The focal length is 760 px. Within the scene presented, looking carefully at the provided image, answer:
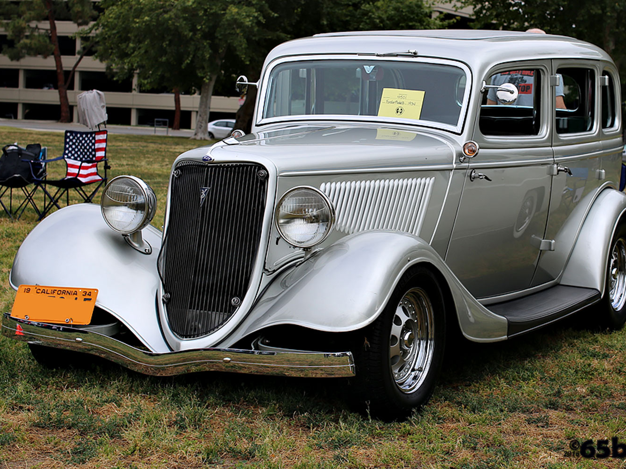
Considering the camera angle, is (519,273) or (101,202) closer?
(101,202)

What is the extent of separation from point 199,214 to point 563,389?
2226 millimetres

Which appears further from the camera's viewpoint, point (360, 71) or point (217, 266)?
point (360, 71)

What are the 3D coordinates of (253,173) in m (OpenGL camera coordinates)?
(-0.29, 0.30, -3.68)

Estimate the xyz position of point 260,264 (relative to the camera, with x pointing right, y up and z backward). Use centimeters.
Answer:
(-25, -15, -366)

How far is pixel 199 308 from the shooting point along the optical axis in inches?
149

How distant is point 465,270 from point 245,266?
147 centimetres

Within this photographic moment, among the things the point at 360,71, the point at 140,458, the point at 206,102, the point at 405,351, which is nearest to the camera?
the point at 140,458

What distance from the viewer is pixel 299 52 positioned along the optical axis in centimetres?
520

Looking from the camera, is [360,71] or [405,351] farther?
[360,71]

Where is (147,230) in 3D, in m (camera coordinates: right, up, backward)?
(-1.00, 0.02, -4.57)

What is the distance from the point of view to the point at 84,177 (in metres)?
9.40

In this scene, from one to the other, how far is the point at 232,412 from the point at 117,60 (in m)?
31.4

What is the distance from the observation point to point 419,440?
136 inches

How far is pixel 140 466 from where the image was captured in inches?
122

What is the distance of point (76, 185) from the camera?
30.0ft

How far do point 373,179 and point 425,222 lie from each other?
441 millimetres

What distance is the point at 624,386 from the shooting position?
4.29 meters

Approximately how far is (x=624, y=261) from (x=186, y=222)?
3640 millimetres

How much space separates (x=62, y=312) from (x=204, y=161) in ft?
3.48

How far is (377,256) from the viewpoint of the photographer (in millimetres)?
3485

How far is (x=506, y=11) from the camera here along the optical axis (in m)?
23.4

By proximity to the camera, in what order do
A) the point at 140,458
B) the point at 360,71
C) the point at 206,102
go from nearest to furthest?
1. the point at 140,458
2. the point at 360,71
3. the point at 206,102
